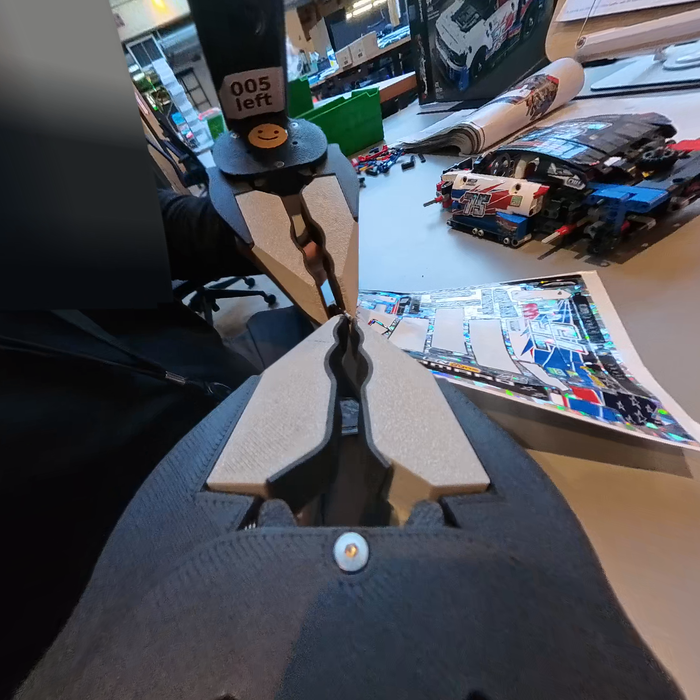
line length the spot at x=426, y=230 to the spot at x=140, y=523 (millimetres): 371
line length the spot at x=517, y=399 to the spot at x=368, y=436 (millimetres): 112
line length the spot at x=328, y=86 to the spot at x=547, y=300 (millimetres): 4765
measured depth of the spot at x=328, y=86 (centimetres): 368.2
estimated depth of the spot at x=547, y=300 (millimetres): 216
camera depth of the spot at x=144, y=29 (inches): 177.5
